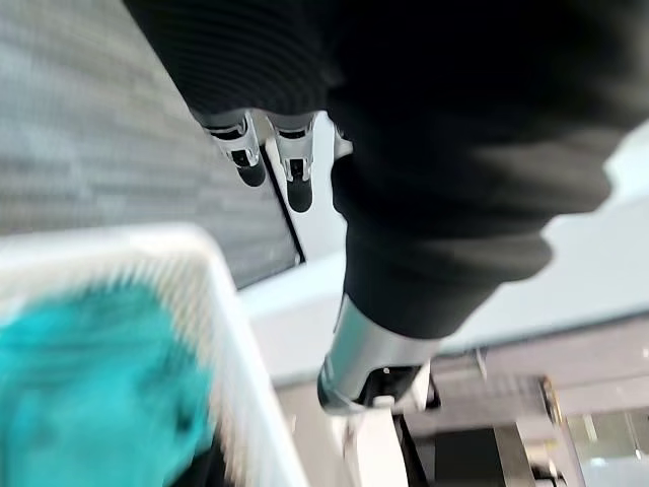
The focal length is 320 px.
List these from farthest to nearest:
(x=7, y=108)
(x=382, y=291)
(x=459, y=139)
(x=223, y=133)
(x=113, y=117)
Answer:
1. (x=113, y=117)
2. (x=7, y=108)
3. (x=223, y=133)
4. (x=382, y=291)
5. (x=459, y=139)

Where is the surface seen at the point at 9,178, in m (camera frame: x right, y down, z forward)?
(-0.610, -0.157, 0.595)

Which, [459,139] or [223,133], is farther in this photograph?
[223,133]

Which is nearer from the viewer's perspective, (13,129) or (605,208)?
(605,208)

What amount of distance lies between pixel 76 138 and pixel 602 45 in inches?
37.73

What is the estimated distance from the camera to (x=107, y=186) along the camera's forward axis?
2.513ft

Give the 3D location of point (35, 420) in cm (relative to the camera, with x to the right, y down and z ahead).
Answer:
(-13.6, 7.3, 14.4)

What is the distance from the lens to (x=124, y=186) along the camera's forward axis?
0.803 meters

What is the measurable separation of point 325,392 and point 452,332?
4.7cm

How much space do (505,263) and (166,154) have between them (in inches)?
42.11

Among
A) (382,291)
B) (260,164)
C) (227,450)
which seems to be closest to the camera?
(382,291)

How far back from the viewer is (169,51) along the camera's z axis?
0.061 metres

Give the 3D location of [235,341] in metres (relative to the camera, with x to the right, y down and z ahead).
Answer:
(-0.076, 0.063, 0.249)

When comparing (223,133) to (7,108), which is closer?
(223,133)

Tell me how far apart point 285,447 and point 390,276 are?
0.259 metres

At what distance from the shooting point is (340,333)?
8.2 cm

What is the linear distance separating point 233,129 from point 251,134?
18 mm

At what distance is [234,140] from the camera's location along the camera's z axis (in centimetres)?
12.2

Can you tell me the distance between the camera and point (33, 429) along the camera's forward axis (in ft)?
0.466

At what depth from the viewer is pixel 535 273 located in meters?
0.062

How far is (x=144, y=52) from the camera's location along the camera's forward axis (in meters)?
0.945

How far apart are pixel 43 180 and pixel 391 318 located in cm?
85.3

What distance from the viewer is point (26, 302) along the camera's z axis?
0.560ft
